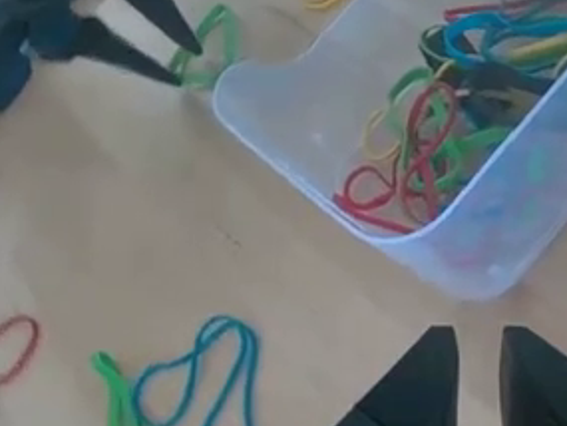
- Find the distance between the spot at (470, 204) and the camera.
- 7.9 inches
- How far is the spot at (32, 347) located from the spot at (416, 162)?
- 10.2 inches
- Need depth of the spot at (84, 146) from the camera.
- 19.2 inches
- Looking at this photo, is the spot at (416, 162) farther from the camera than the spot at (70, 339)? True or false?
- False
